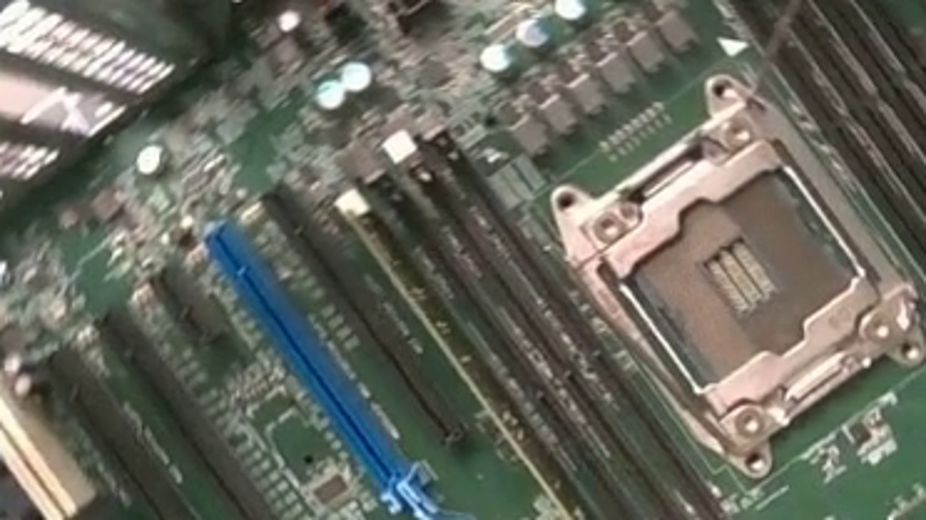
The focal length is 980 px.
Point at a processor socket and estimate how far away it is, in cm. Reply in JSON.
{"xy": [730, 257], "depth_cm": 28.7}
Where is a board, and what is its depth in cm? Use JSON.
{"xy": [907, 513], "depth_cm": 28.8}
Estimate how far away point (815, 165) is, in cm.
28.7
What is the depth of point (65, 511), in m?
0.278
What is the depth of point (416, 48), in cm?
29.0
